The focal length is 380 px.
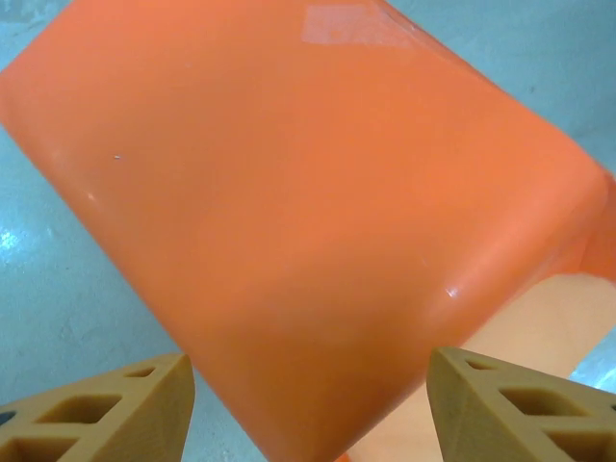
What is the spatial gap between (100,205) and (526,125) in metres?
0.155

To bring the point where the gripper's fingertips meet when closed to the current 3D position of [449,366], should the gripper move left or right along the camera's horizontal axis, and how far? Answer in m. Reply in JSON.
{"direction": "right", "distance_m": 0.030}

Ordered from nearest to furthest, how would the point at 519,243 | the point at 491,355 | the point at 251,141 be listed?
the point at 519,243
the point at 251,141
the point at 491,355

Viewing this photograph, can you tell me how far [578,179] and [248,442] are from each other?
18.1 centimetres

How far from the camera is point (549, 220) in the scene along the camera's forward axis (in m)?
0.118

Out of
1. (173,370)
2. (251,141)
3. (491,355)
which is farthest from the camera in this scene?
(491,355)

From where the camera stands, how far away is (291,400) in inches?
4.63

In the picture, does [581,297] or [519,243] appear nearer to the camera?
[519,243]

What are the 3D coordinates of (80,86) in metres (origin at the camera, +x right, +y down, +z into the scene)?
(-0.094, -0.060, 0.156)

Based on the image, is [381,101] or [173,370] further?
[381,101]

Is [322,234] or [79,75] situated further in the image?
[79,75]

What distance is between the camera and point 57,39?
162mm

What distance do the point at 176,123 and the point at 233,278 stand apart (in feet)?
0.213

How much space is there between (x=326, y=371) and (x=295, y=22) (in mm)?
128

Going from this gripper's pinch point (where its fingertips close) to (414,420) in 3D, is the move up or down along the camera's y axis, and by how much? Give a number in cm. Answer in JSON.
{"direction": "down", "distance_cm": 5.8}

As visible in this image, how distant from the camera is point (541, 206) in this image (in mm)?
117

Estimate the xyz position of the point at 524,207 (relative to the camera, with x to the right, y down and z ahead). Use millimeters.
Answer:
(69, -7, 117)

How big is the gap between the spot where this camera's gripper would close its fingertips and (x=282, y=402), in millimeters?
33

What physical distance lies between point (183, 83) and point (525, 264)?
0.458ft

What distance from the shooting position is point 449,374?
0.081 meters

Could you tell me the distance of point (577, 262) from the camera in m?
0.175

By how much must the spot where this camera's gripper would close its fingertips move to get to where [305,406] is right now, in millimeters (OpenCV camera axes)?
(0, 21, 23)

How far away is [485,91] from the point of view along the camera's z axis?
12.7cm

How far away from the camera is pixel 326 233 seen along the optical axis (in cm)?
12.6

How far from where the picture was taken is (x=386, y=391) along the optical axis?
0.375ft

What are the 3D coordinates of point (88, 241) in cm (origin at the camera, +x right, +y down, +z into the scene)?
(-12.6, 0.7, 21.8)
